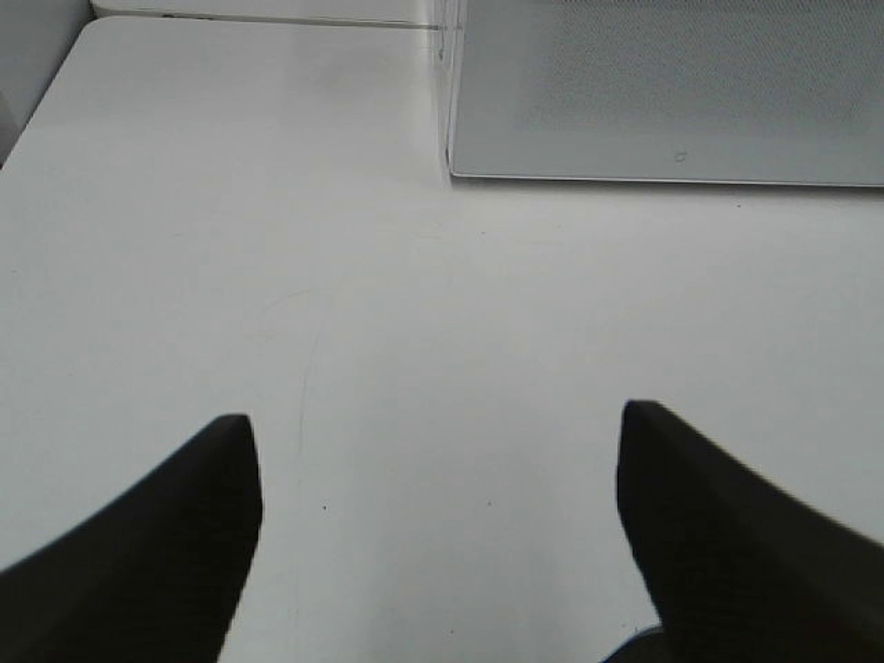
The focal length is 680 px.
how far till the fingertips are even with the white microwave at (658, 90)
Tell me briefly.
Roughly 36.1 centimetres.
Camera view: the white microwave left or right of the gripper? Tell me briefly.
Right, as far as I can tell.
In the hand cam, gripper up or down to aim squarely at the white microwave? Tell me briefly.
Should be up.
